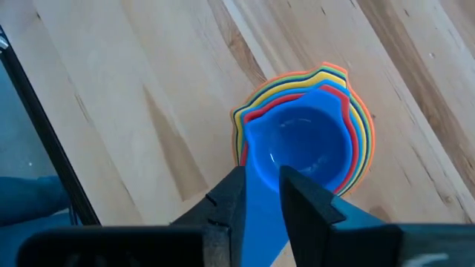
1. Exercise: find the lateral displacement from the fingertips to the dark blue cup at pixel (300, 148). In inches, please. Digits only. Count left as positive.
-0.9
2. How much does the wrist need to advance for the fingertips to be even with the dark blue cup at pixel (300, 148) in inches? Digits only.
1.2
